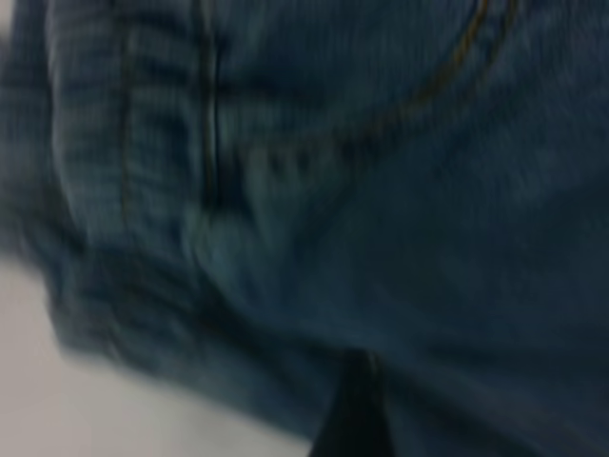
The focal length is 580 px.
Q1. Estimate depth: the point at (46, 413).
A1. 32.9 cm.

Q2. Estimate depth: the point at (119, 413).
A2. 30.6 cm.

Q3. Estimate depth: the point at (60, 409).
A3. 32.3 cm.

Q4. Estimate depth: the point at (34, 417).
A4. 33.4 cm.

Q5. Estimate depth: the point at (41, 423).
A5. 33.3 cm.

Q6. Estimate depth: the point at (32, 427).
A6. 33.8 cm.

